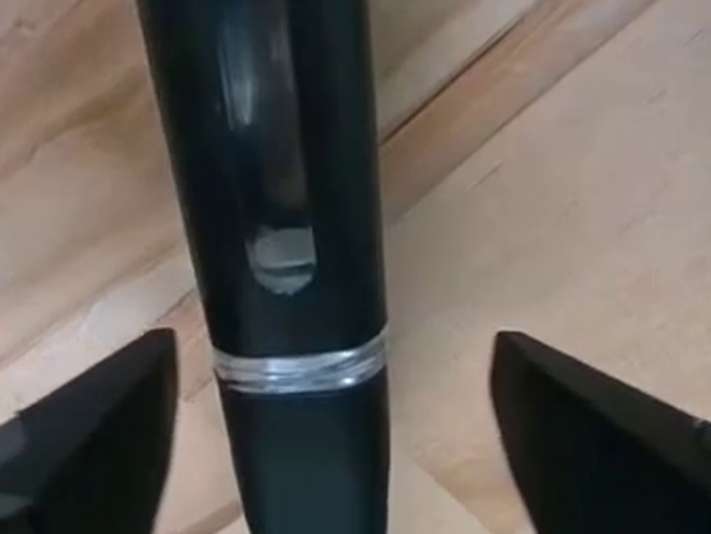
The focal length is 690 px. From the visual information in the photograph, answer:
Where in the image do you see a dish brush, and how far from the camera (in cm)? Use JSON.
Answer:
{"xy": [262, 180], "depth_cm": 8.1}

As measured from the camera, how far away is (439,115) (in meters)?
0.111

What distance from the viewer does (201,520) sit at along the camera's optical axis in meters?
0.144

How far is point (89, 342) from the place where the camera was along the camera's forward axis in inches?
4.79

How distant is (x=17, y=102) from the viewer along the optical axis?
0.100 meters

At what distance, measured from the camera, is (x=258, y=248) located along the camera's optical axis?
85mm

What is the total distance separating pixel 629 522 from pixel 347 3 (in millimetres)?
64

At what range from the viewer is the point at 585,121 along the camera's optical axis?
0.115 metres

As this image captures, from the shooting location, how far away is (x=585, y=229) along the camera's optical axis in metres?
0.124

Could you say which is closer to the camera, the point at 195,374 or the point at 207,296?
the point at 207,296

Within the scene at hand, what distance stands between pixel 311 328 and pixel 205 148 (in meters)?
0.027

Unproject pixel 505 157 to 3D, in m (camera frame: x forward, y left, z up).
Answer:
(0.116, -0.024, 0.018)

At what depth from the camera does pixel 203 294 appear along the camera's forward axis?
0.091 m

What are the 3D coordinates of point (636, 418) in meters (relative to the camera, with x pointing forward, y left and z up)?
(0.079, -0.031, -0.017)

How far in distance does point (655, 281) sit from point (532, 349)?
0.042m

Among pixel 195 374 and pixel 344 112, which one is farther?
pixel 195 374

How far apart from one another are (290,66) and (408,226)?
0.049m
